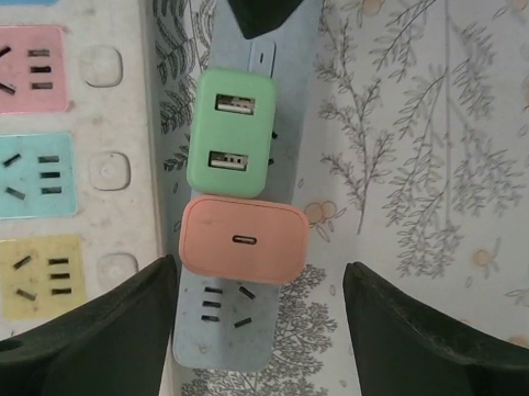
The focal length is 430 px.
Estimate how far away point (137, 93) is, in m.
0.175
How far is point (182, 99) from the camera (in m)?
0.206
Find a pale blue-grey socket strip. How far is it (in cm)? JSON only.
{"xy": [234, 341], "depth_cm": 18.9}
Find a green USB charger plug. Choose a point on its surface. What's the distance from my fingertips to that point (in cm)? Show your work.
Where the fingertips would meet: pixel (259, 269), depth ~ 14.9 cm
Green USB charger plug: pixel (234, 109), depth ~ 13.7 cm
Ahead = object depth - fingertip depth = 13.7 - 14.9 = -1.2 cm
Right of the fingertips ~ -0.8 cm
Down from the fingertips ~ -5.3 cm
Total distance = sqrt(ahead**2 + right**2 + down**2) = sqrt((-1.2)**2 + (-0.8)**2 + (-5.3)**2) = 5.5 cm
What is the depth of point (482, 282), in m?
0.230
